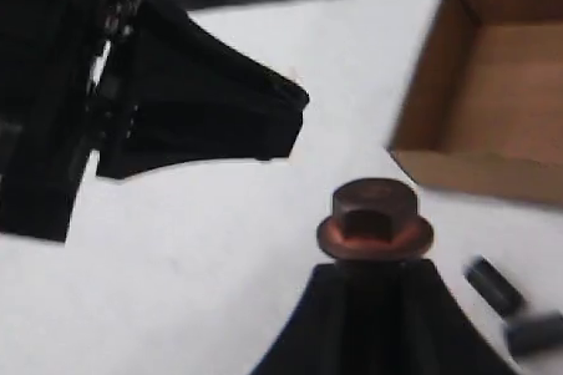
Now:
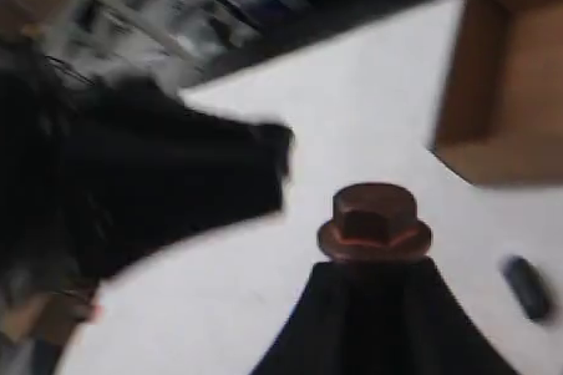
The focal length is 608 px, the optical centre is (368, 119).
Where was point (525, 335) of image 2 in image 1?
out of view
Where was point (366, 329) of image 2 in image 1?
on the gripper
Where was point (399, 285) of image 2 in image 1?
on the gripper
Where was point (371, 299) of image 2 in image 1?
on the gripper
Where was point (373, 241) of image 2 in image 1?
moved
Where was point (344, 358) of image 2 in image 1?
on the gripper
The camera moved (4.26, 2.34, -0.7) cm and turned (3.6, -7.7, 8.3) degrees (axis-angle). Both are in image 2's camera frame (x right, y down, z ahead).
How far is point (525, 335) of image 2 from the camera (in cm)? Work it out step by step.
Same point in image 1: out of view, so can't triangulate
Estimated depth: about 34.7 cm
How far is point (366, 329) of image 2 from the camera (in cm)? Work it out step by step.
Same point in image 1: it moves with the camera, so can't triangulate
Estimated depth: about 9.9 cm
